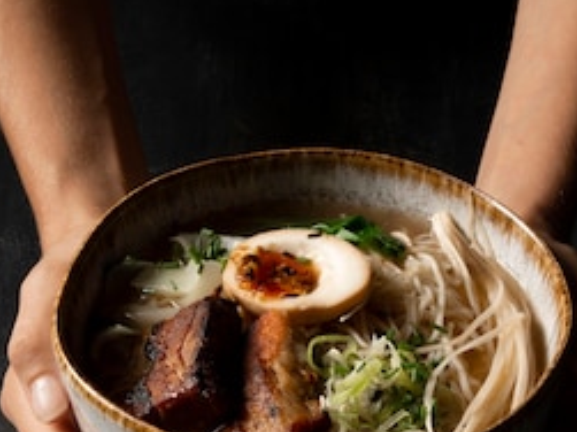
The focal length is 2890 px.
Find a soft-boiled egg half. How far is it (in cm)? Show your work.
Position in the image: (297, 274)
Edges: (226, 270), (368, 281)
Span in the image = sqrt((368 - 226)^2 + (281 - 270)^2) = 142 px
True span: about 5.2 cm
Depth = focal length * true span / span in the image = 2890 * 5.2 / 142 = 105.8 cm
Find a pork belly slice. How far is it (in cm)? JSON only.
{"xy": [277, 398], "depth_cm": 99.9}
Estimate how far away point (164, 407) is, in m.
0.995
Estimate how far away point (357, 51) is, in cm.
139.6
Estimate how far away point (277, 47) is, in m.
1.398
